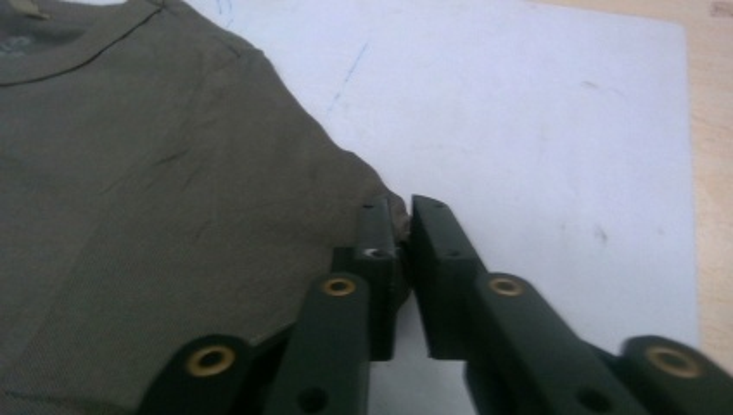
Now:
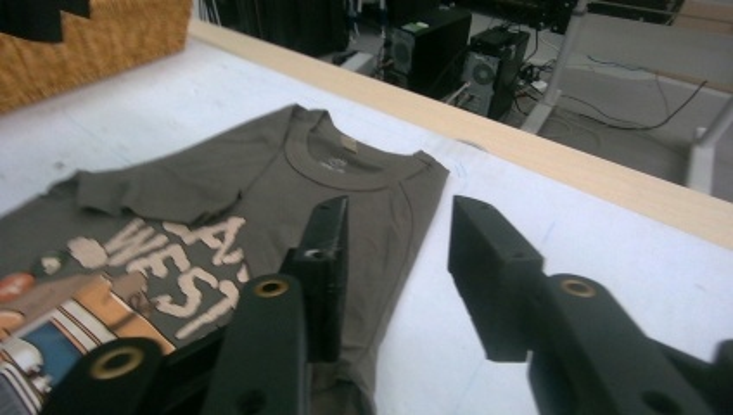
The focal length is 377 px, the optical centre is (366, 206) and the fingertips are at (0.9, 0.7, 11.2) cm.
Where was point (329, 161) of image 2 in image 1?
[2, 45]
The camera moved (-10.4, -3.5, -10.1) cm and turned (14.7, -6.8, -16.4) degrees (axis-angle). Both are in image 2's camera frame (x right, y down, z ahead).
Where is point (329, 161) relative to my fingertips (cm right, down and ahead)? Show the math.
In image 1: (2, 45)
Lens distortion: small
With the camera's turn undone = (2, 45) rotated by (-14.7, 6.8, 16.4) degrees = (143, 86)
Disparity in x = 143 - 329 = -186 px
Pixels from centre = 143 - 366 = -223 px
Depth = (focal length × move right - pixels from centre × move ahead) / disparity = (377 × (-10.4) - (-223) × (-10.1)) / (-186) = (-3920.8 - 2252.3) / (-186) = -6173.1 / (-186) = 33.2 cm
Right of the camera = (x - centre x) × depth / focal length = (329 - 366) × 33.2 / 377 = -3.3 cm
Down from the camera = (y - centre y) × depth / focal length = (161 - 206) × 33.2 / 377 = -4.0 cm
From the fingertips = (right, down, depth) - fingertips = (-3.3, -4.0, 33.2) - (0.9, 0.7, 11.2) = (-4.2, -4.7, 22.0) cm
If I closed now, would that point be between the fingertips? no
